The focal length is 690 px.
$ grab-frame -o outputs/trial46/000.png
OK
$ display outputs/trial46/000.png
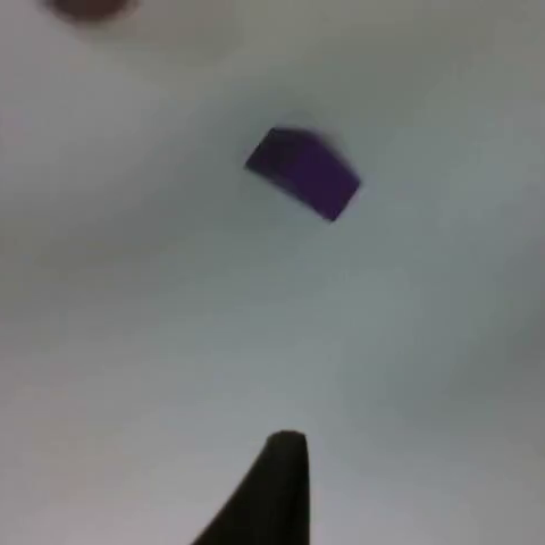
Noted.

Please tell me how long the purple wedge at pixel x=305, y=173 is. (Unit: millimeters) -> 58 millimeters
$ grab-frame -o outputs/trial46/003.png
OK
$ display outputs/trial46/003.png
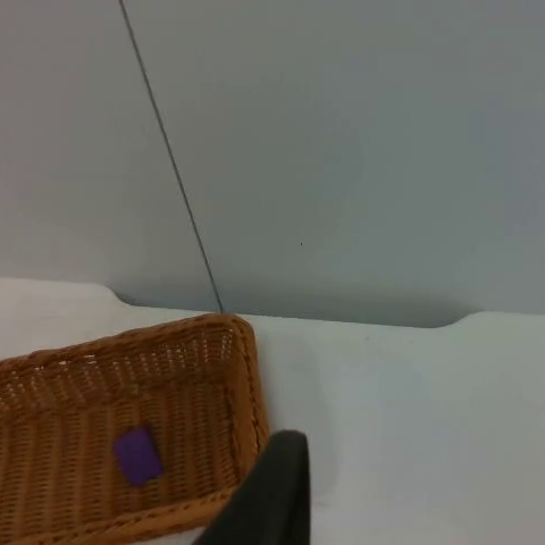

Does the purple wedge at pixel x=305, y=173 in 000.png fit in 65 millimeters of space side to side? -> yes
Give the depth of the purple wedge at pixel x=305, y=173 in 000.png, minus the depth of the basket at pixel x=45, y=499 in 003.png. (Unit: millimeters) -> -258 millimeters
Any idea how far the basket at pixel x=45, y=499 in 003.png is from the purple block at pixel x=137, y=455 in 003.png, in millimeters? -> 90 millimeters
